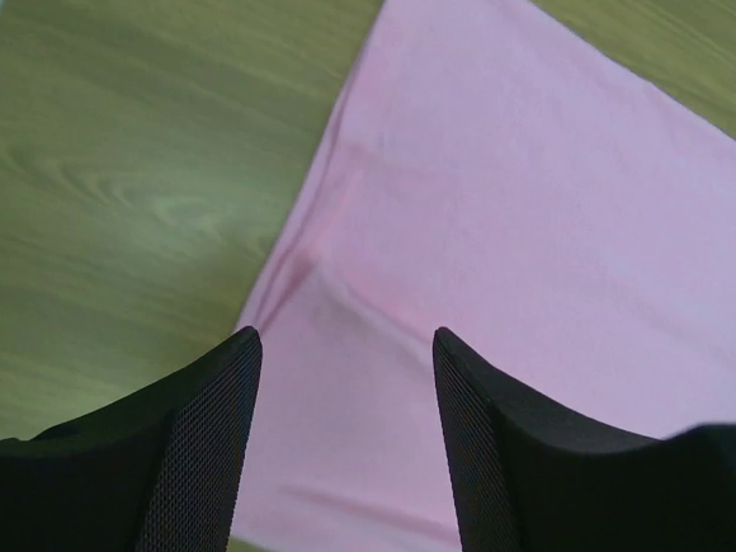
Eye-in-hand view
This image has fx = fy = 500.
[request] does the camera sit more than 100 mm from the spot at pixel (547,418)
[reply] No.
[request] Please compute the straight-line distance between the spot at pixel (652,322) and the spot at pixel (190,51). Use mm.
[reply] Approximately 314 mm.
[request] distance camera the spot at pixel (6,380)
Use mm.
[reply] Looks like 222 mm.
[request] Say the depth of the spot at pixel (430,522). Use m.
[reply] Approximately 0.280 m.
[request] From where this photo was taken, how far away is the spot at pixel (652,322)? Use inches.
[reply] 12.6 in from the camera.
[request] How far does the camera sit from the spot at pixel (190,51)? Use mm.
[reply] Roughly 239 mm.
